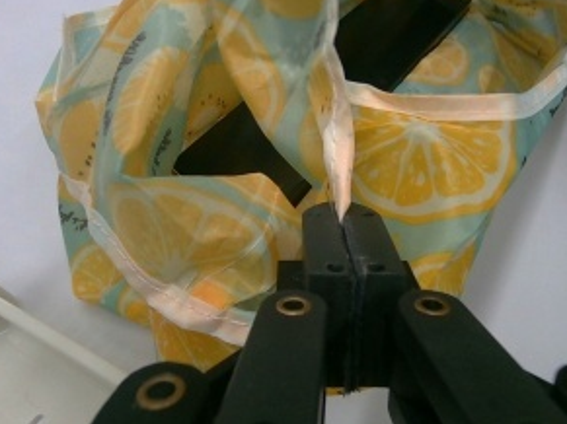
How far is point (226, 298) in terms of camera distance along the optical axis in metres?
0.112

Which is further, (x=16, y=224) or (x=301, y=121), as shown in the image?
(x=16, y=224)

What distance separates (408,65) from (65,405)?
0.689ft

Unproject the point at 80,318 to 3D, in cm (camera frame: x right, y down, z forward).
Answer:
(-8.9, 4.7, 18.6)

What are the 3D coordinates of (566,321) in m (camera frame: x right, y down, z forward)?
(0.123, 0.048, 0.179)

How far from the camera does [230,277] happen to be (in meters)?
0.115

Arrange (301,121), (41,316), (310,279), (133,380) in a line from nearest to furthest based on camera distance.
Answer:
(133,380), (310,279), (301,121), (41,316)

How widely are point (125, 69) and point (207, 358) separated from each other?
0.100 metres

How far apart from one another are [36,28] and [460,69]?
0.993 ft

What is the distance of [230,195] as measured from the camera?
0.114 m

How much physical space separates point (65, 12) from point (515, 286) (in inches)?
14.27

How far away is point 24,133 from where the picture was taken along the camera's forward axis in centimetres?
25.4

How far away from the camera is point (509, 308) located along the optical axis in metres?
0.183

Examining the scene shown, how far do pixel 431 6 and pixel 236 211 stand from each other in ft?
0.612

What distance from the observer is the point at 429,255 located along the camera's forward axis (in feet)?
0.459

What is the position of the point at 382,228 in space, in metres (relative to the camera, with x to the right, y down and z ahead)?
(0.023, 0.004, 0.098)

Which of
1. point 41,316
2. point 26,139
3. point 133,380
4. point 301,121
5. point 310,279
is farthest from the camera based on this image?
point 26,139

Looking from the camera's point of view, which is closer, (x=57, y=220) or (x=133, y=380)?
(x=133, y=380)

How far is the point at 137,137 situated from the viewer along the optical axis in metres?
0.131

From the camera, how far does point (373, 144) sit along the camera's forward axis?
142mm

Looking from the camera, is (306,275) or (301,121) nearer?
(306,275)

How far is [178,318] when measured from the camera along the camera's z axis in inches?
4.38
